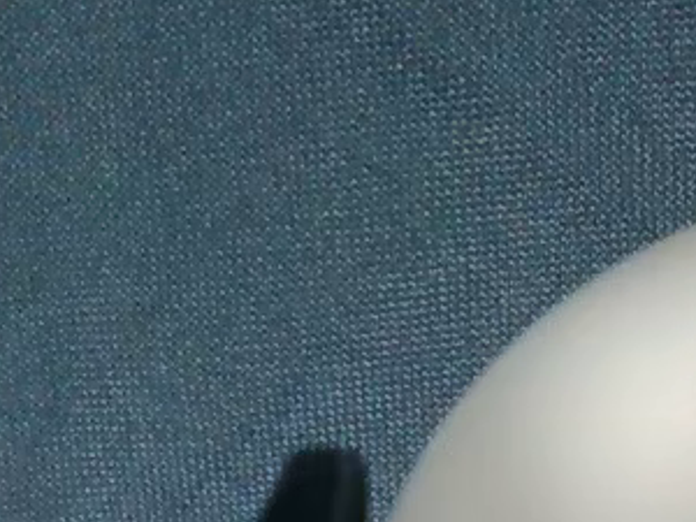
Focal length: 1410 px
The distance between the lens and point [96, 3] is 26.0 cm.
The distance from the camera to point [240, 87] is 26.0 cm.
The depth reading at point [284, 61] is 25.7 cm.
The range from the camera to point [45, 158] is 27.0 cm.
